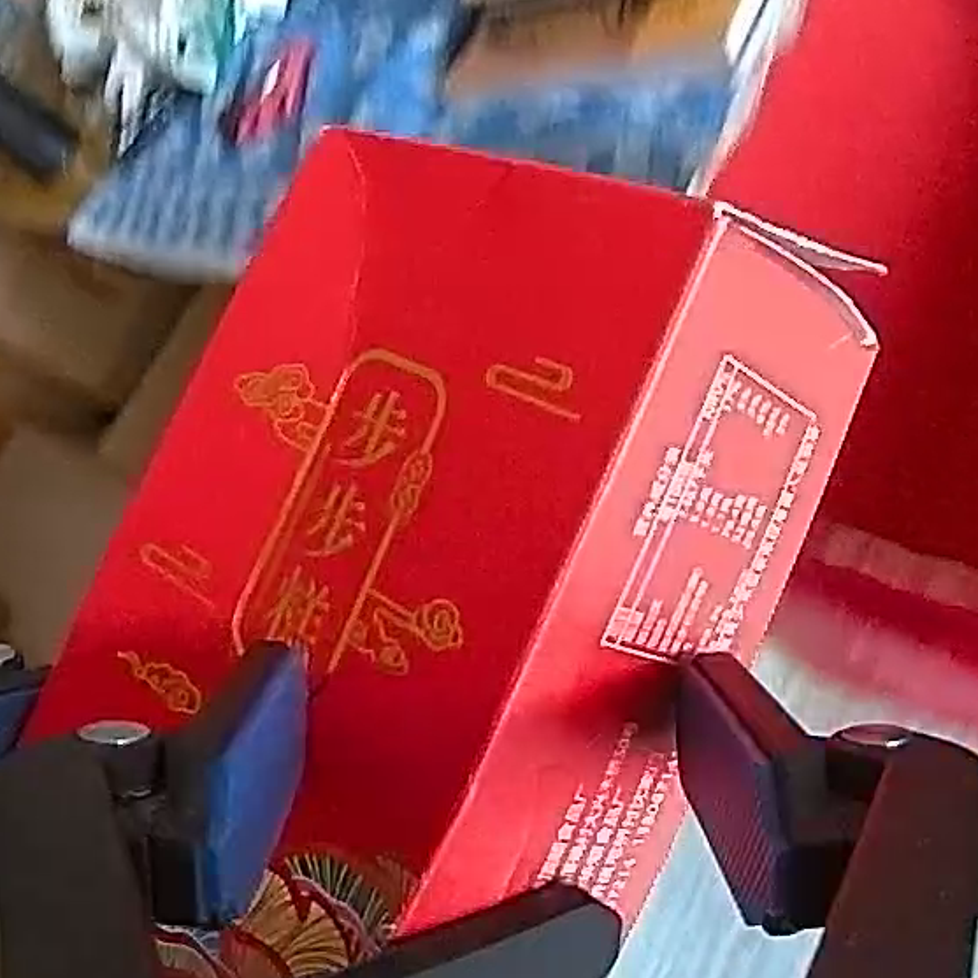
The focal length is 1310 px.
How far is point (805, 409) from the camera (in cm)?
15.3
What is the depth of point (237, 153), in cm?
79.1
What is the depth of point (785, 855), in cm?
9.4
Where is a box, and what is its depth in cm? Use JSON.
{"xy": [503, 432], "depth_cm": 13.8}
